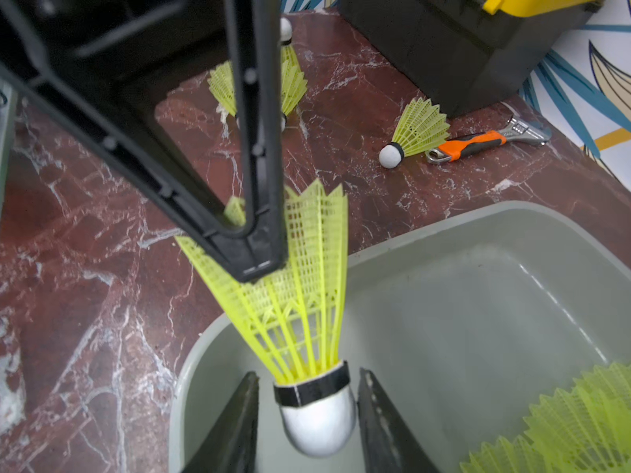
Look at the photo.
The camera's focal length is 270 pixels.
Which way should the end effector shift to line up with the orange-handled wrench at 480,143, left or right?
The orange-handled wrench at 480,143? right.
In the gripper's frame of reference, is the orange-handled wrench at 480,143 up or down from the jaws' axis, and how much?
The gripper should go 3.0cm up.
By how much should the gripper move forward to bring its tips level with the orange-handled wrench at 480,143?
30.3cm along the approach axis.
